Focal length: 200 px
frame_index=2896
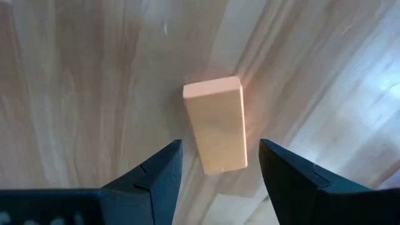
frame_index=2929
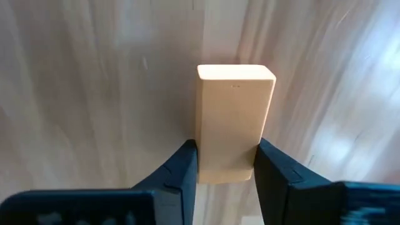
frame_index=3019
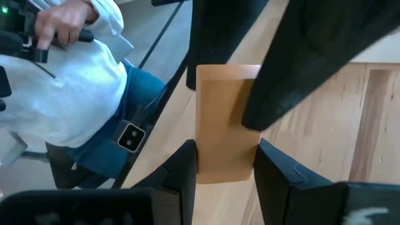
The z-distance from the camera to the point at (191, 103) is 386 mm.
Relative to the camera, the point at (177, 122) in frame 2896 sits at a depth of 129 mm.
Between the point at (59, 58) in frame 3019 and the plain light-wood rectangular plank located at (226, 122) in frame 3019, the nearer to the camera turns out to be the plain light-wood rectangular plank located at (226, 122) in frame 3019.
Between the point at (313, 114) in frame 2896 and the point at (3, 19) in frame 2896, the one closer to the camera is the point at (3, 19) in frame 2896.
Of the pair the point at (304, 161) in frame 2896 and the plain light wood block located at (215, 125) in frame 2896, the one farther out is the plain light wood block located at (215, 125) in frame 2896.
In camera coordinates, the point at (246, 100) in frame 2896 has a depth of 125 mm.
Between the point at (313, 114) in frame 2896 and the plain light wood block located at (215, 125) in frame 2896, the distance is 70 mm.
